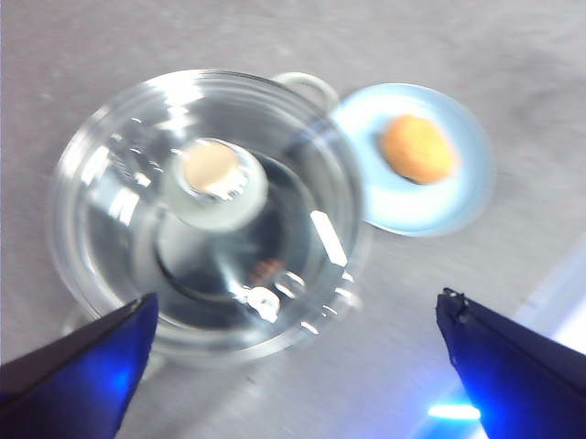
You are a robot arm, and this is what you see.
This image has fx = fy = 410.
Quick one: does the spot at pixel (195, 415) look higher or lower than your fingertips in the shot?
Lower.
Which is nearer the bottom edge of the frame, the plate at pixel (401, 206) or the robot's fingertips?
The robot's fingertips.
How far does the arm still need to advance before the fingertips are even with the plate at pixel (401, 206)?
34.9 cm.
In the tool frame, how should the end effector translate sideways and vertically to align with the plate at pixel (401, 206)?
11.9 cm to the right; 8.4 cm down.
